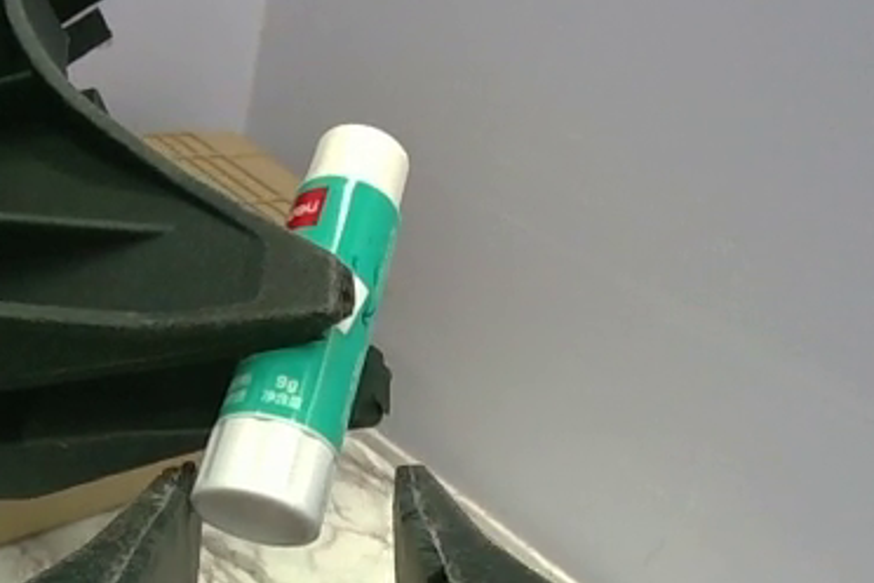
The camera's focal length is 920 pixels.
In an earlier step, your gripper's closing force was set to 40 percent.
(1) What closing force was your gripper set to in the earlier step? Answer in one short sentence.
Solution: My gripper's closing force was set to 40 percent.
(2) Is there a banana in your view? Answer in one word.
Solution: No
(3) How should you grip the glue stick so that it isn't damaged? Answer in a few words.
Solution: Gently but firmly, without crushing it.
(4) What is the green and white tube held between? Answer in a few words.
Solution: The fingers of a dark gripper.
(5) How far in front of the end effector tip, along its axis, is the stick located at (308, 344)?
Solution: 1.1 centimetres
